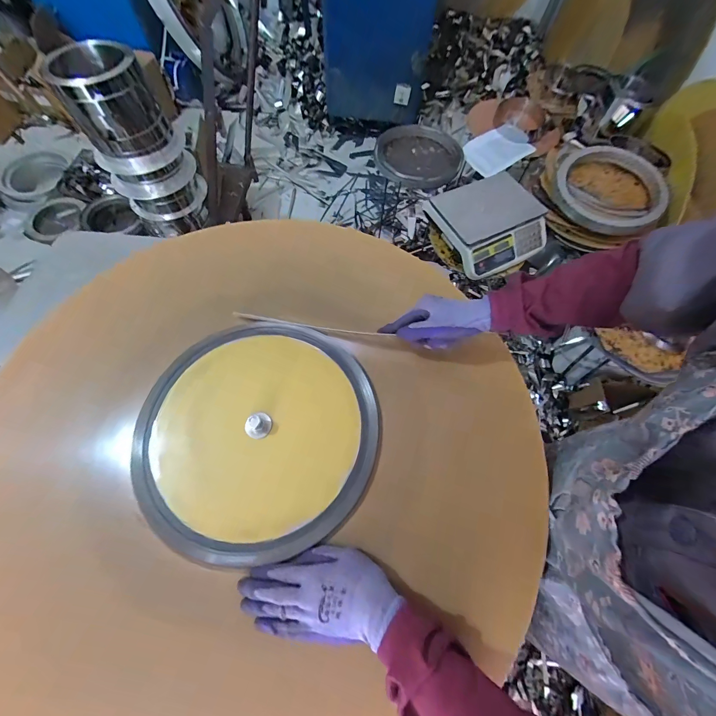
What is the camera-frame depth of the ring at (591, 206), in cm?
109.1
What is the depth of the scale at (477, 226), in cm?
107.6
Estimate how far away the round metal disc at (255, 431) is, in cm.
44.8
